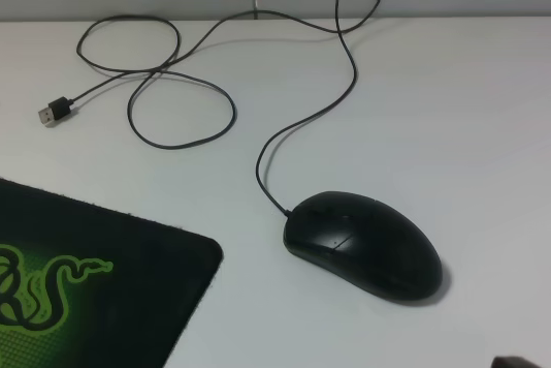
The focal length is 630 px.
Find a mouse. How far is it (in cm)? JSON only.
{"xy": [348, 233], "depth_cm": 42.1}
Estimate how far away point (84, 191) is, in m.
0.515
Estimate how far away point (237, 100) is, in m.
0.568
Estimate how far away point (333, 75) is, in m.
0.578
